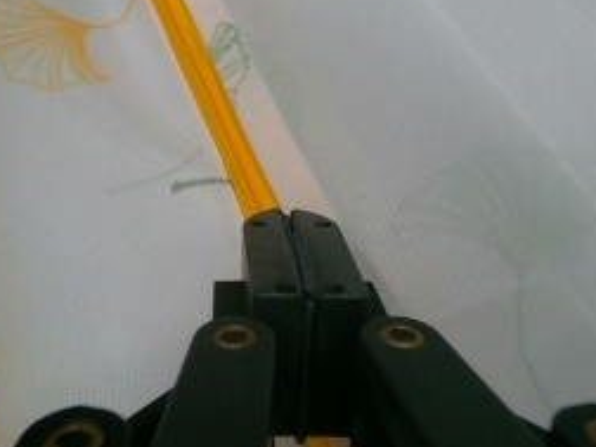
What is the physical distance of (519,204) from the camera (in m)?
0.12

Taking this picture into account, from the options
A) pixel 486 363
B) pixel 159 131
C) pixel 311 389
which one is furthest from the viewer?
pixel 159 131

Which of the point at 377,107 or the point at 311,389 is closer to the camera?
the point at 311,389

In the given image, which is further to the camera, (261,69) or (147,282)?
(261,69)

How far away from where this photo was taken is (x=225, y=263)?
112mm

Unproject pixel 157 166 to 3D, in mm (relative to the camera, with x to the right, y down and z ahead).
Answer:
(-36, -15, 128)

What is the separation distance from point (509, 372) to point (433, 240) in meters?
0.03

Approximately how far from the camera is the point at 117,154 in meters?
0.13

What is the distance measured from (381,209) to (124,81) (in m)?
0.09

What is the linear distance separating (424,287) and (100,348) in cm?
7.2

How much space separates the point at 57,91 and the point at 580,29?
0.14 m

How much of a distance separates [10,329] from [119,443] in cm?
7.4

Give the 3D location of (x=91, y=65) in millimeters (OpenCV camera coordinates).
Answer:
(-66, -51, 157)

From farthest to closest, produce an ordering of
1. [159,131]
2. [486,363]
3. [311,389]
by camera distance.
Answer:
[159,131] → [486,363] → [311,389]

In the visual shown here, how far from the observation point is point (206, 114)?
136 millimetres

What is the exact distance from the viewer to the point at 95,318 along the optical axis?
0.11 metres

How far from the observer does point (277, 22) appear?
156mm

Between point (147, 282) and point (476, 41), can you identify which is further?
point (476, 41)

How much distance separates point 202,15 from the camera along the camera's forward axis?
0.16 m

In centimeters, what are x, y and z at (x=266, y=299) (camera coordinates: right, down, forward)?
(-0.5, 1.1, 7.5)

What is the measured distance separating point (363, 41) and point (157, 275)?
0.288 feet

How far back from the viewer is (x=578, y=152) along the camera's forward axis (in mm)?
122

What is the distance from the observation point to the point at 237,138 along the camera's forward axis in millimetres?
131
